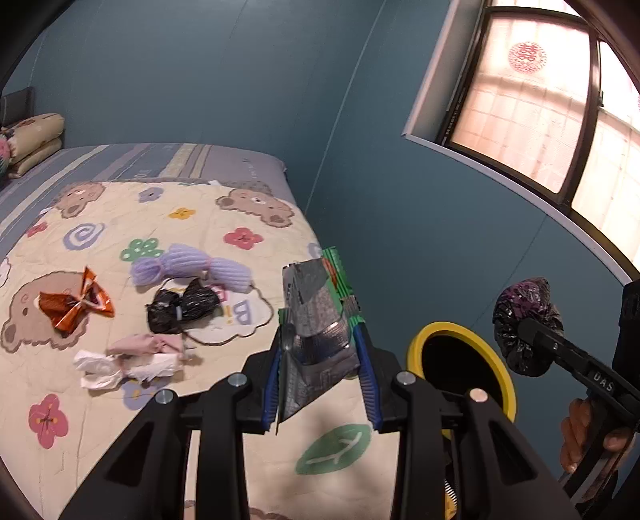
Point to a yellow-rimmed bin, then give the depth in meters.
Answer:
(424,340), 0.400 meters

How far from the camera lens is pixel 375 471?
21.3cm

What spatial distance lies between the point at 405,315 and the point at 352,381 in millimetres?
567

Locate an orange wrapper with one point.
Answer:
[75, 306]

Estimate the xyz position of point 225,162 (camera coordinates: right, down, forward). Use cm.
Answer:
(-47.3, -55.3, 108.9)

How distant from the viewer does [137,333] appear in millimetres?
277

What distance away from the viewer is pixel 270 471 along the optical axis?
0.645 ft

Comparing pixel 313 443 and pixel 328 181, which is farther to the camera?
pixel 328 181

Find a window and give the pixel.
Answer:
(559,120)

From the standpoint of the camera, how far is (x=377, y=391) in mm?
73

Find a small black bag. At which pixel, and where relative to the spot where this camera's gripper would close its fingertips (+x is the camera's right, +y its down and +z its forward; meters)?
(179, 307), offset (-0.204, 0.018, 0.183)

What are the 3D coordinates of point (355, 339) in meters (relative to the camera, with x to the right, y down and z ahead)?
(0.016, 0.031, 0.108)

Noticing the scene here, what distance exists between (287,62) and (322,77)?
10.04 inches

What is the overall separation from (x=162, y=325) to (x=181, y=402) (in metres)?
0.261

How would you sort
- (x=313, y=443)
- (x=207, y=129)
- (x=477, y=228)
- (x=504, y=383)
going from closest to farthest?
1. (x=313, y=443)
2. (x=504, y=383)
3. (x=477, y=228)
4. (x=207, y=129)

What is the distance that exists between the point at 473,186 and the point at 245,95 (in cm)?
142.1

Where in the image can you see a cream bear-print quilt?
(100, 419)

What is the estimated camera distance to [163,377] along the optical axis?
24.7 cm

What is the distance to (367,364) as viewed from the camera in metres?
0.086

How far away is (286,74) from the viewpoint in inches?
46.88

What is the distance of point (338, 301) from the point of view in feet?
0.385

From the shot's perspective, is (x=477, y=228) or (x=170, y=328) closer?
(x=170, y=328)

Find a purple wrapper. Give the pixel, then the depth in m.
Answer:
(192, 266), 0.362 m
